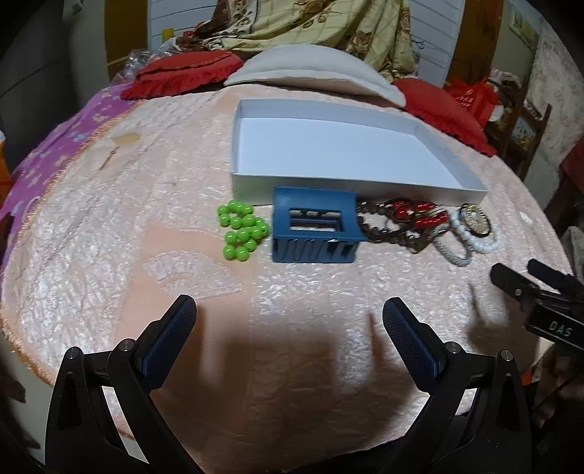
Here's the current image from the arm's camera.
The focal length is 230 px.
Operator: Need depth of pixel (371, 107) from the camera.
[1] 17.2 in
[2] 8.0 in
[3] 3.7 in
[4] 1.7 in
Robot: 1
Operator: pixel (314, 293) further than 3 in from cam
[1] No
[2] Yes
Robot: 2
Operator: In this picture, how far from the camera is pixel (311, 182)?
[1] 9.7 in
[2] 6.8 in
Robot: 2
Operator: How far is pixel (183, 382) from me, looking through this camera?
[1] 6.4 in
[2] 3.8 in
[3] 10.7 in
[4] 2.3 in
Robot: 2
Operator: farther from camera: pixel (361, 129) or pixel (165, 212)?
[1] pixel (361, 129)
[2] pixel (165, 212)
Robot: 1
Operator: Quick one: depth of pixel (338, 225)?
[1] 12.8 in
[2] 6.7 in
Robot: 2
